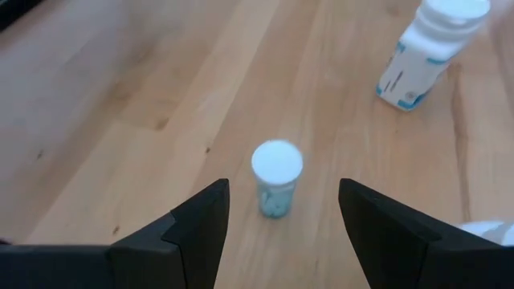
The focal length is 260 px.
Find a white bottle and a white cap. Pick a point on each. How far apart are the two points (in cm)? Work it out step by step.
White bottle: pixel (439, 32), depth ~ 16.9 cm
White cap: pixel (277, 160), depth ~ 13.4 cm
Gap across the image ~ 13.7 cm
Depth gap = 16.9 - 13.4 = 3.5 cm
Distance = sqrt(gap across the image**2 + depth gap**2) = sqrt(13.7**2 + 3.5**2) = 14.1 cm
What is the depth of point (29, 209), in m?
0.185
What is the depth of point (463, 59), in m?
0.257
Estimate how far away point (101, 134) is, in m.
0.219
